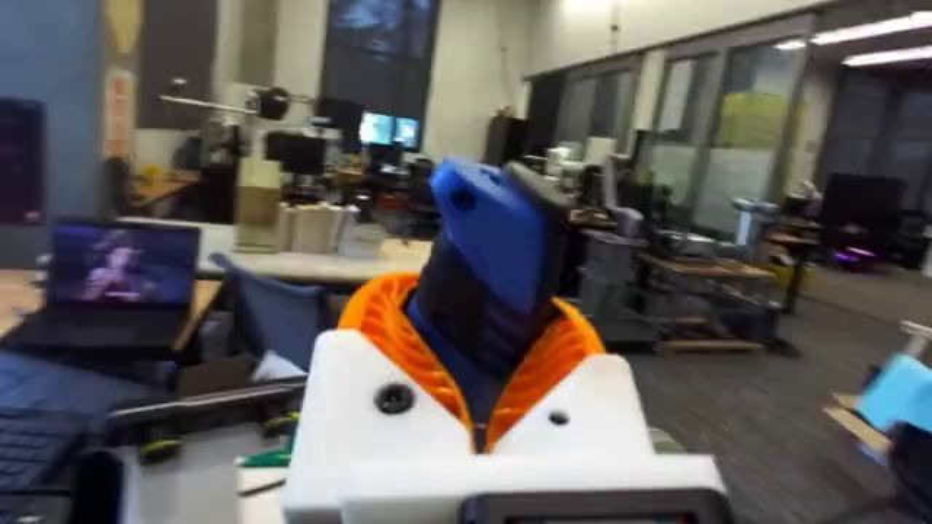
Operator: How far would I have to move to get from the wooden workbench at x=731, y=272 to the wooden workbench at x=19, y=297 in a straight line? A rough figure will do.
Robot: Roughly 4378 millimetres
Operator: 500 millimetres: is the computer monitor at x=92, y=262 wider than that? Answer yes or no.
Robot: No
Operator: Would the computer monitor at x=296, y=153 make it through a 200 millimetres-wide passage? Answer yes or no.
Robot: No
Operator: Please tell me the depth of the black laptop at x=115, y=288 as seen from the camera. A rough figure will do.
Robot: Roughly 1368 millimetres
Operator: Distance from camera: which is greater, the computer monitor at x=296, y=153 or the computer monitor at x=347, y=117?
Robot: The computer monitor at x=347, y=117
